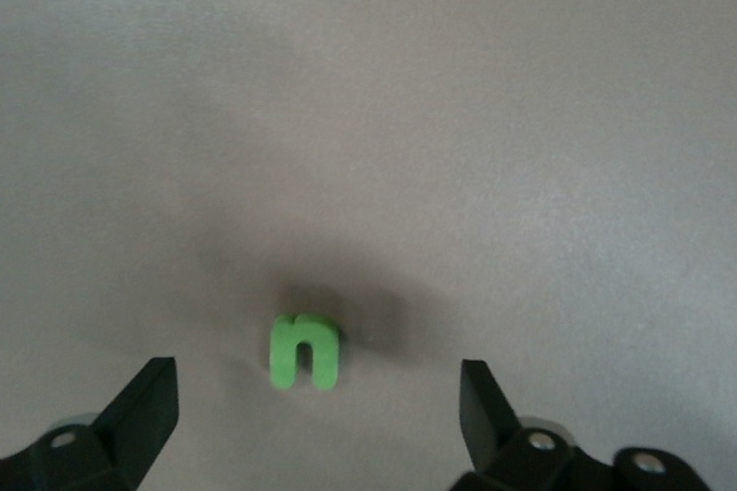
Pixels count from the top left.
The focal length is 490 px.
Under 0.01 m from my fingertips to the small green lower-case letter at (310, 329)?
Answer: No.
